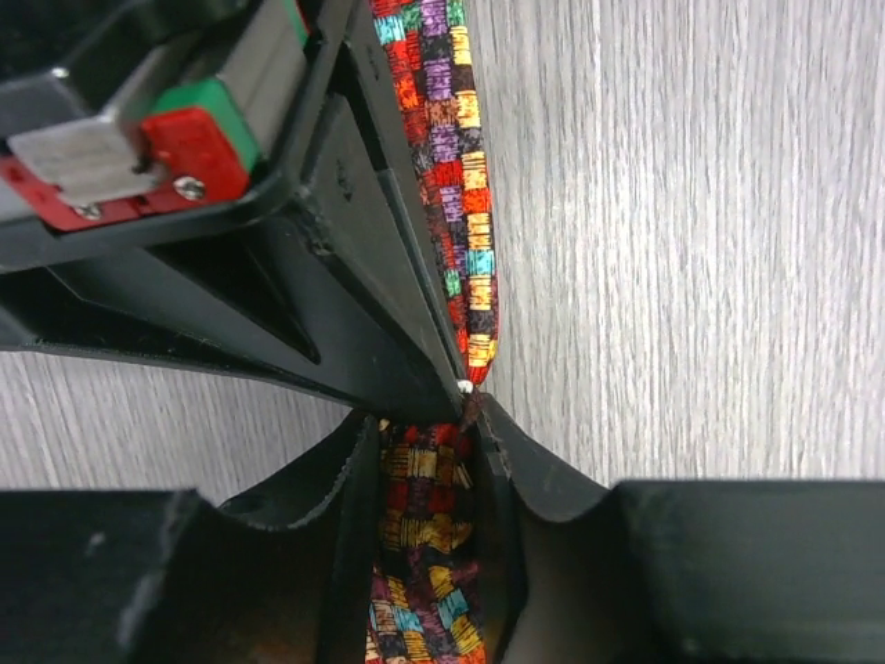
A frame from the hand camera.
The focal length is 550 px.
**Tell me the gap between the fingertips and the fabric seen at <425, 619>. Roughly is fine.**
about 5 cm

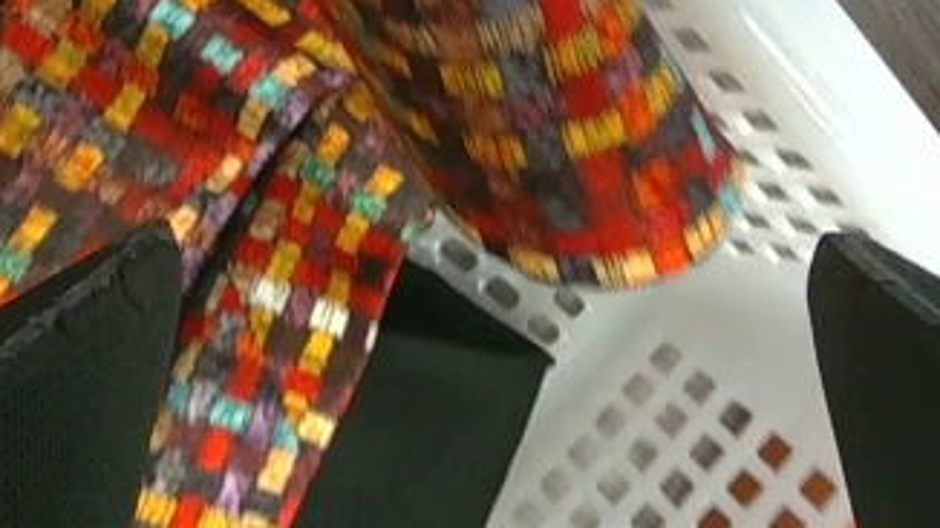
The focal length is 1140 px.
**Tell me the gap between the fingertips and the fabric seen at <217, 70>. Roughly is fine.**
about 9 cm

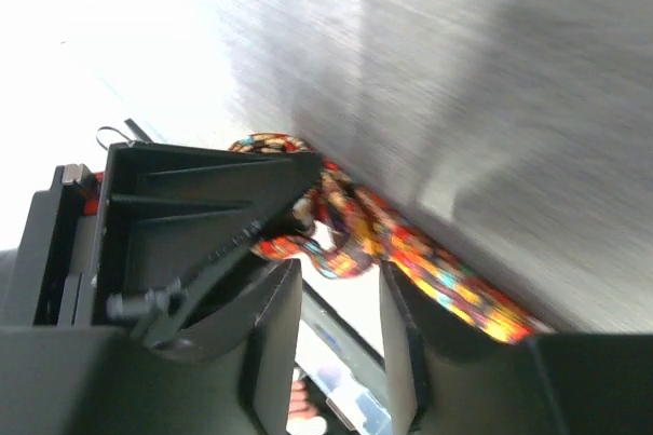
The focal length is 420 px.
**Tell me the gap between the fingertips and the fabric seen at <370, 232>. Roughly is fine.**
about 2 cm

